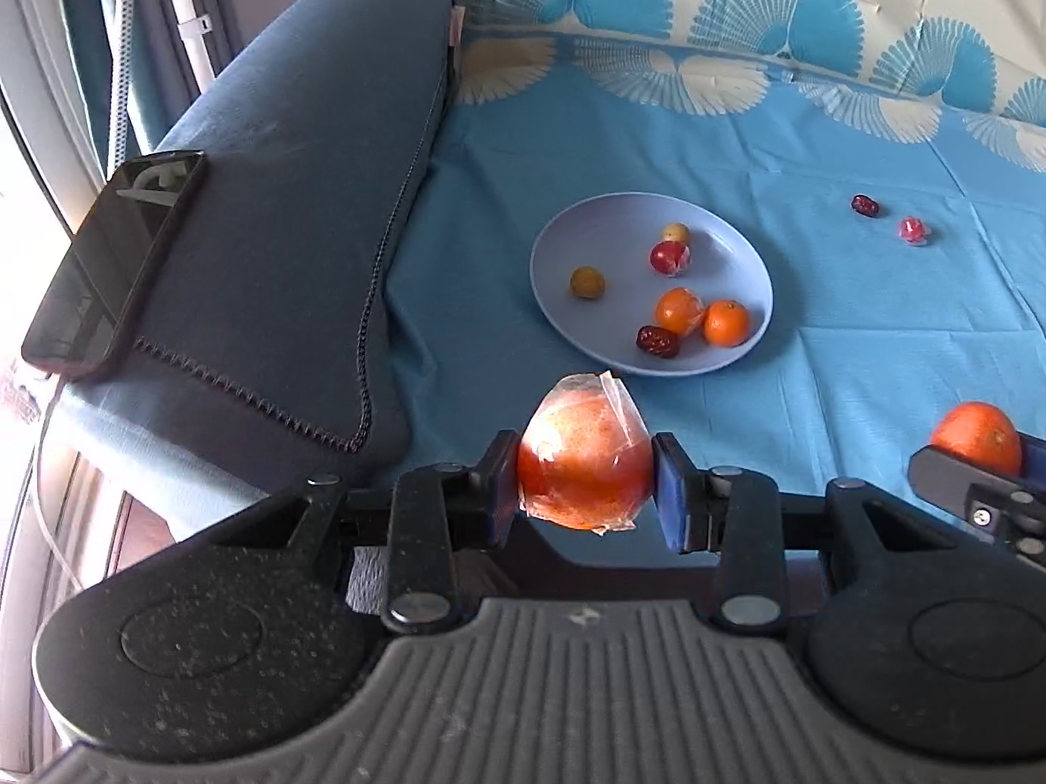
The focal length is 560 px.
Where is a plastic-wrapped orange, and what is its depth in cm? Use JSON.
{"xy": [584, 460], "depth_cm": 12.8}
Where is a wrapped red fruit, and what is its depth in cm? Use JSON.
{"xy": [911, 231], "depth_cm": 52.5}
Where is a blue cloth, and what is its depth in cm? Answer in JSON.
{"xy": [944, 348], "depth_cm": 44.8}
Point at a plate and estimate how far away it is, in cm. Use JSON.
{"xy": [563, 227], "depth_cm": 47.6}
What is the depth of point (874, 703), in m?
0.041
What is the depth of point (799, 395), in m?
0.409
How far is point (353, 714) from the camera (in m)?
0.040
